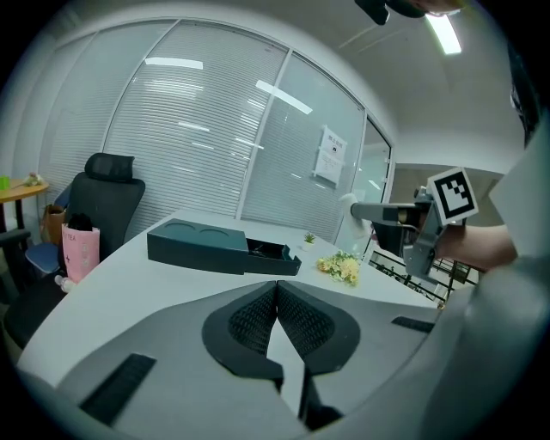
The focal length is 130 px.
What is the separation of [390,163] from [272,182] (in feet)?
7.261

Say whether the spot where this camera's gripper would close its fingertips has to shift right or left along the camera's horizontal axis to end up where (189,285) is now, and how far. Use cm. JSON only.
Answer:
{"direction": "left", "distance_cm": 18.4}

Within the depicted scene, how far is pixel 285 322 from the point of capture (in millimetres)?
90

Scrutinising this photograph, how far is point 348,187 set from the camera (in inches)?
52.41

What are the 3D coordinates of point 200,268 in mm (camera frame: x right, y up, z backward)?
(-181, -120, -277)

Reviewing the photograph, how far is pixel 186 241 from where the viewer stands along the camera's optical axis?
254 millimetres

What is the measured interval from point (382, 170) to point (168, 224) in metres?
2.631

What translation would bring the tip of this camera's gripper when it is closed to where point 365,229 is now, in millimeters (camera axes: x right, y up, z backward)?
(152, 35, -94)

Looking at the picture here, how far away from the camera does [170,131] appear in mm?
608

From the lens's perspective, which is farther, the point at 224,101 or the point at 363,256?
the point at 363,256

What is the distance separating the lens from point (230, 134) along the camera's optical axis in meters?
0.770

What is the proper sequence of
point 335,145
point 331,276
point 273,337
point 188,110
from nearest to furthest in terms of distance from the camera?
point 273,337 < point 331,276 < point 188,110 < point 335,145

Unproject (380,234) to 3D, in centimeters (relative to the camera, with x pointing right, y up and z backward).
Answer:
(19.3, -2.9, -20.2)

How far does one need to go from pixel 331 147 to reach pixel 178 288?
1.429m

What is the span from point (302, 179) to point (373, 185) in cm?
139.0

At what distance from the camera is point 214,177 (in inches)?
31.54

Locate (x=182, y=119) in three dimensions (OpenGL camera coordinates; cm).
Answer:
(-60.9, 65.5, -61.7)

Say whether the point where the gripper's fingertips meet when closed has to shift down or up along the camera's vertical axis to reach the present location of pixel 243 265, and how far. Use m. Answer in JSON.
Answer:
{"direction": "down", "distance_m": 0.065}

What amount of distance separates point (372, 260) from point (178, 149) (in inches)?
148.33

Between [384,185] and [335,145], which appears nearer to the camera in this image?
[335,145]

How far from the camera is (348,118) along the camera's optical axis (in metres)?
1.131

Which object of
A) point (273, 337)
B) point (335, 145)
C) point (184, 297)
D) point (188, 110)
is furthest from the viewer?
point (335, 145)

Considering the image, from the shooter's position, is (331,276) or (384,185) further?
(384,185)

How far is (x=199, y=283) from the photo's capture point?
0.237m

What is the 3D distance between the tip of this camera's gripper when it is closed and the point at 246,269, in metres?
0.245

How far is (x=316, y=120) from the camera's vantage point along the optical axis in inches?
39.19

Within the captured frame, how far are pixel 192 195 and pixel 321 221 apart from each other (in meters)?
1.146
